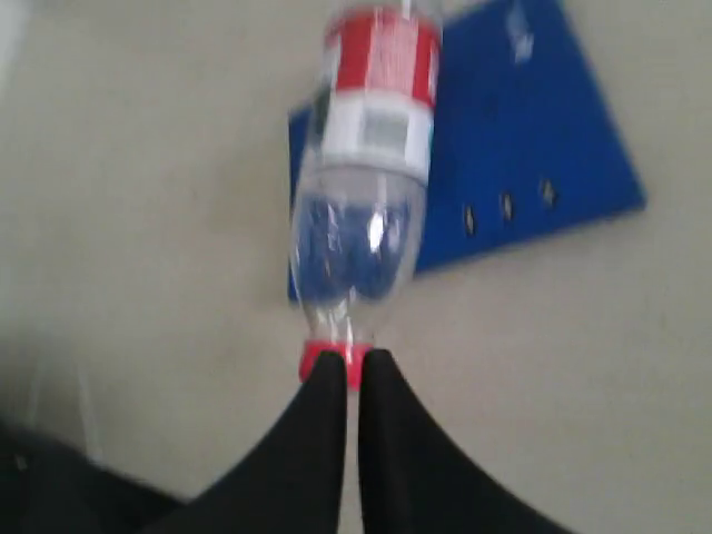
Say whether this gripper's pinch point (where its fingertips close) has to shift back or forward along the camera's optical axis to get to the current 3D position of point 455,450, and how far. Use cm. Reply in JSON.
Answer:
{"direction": "back", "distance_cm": 4.0}

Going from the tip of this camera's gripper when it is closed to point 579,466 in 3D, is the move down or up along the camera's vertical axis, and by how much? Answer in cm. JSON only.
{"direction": "down", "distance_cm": 5.6}

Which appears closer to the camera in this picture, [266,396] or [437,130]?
[437,130]

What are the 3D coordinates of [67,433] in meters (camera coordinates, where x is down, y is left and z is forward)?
(0.165, 0.248, 0.480)

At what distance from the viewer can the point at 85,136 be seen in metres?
0.599

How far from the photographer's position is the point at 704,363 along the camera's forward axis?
200 millimetres

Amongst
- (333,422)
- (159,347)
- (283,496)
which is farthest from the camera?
(159,347)

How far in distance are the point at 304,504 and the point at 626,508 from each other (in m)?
0.189

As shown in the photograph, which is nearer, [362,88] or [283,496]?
[283,496]

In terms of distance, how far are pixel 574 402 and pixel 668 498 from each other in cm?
4.4

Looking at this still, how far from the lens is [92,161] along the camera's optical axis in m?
0.572

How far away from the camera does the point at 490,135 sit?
0.844ft

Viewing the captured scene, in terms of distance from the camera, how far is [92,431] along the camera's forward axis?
45.4 cm

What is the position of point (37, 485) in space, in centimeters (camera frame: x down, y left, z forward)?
(19.2, 25.1, 43.9)

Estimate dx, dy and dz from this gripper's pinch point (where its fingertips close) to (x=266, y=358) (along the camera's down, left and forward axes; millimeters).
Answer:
(40, 54, 221)

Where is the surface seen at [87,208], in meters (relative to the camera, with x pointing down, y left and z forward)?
(-0.035, 0.268, 0.555)

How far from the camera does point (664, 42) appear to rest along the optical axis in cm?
23.4

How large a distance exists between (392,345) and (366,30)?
0.153m

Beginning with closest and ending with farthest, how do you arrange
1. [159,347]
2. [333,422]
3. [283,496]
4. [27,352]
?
[283,496] < [333,422] < [159,347] < [27,352]

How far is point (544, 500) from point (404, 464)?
0.595 feet

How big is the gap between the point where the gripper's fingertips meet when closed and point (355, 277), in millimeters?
100

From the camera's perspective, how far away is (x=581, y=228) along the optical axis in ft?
0.776

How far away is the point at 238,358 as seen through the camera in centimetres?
35.8

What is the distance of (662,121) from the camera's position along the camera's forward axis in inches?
8.91

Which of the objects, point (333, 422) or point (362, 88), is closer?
point (333, 422)

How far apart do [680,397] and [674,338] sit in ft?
0.070

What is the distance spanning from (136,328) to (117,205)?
0.440 feet
